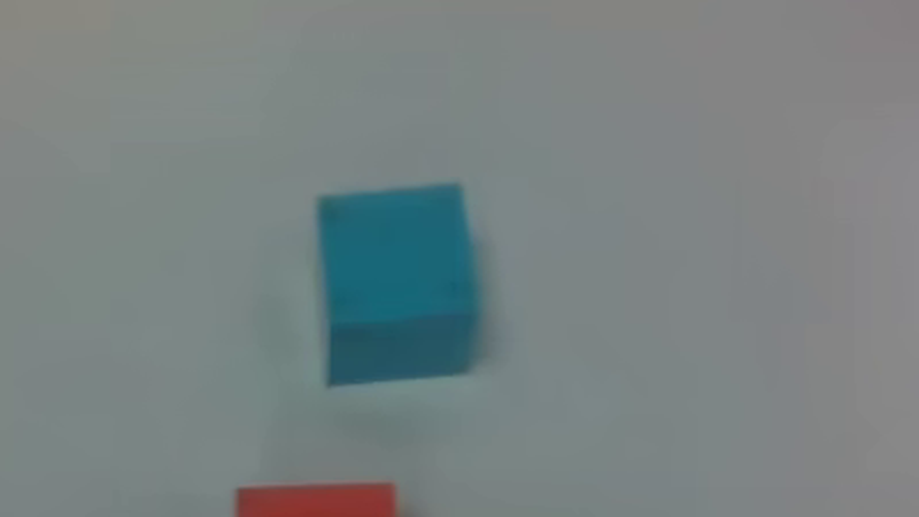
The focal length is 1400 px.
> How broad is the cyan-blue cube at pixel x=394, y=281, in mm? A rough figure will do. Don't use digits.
Forty-one millimetres
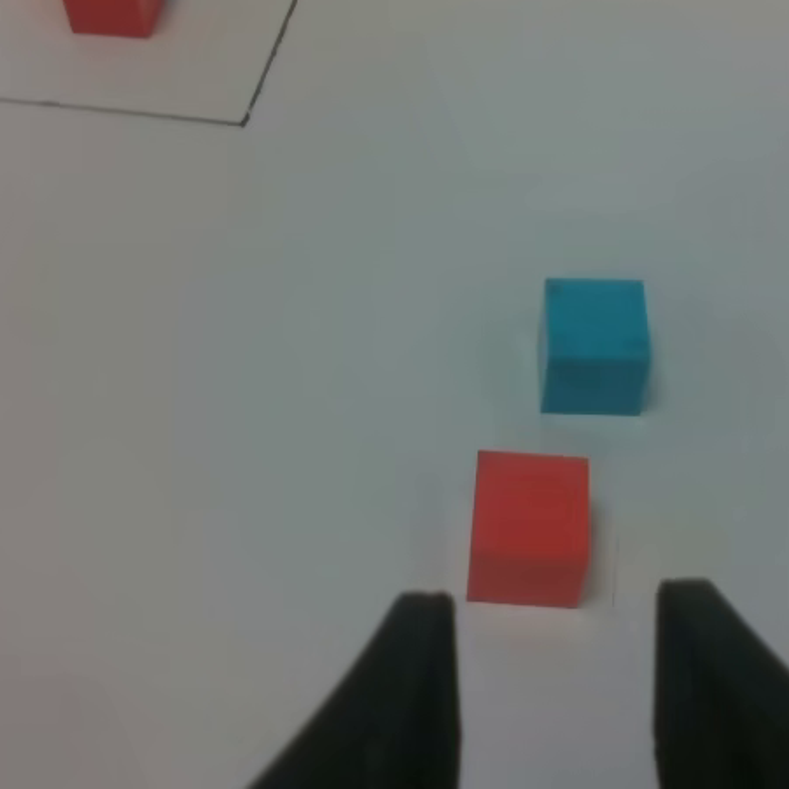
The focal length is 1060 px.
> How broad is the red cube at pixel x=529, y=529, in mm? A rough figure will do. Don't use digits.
Forty millimetres
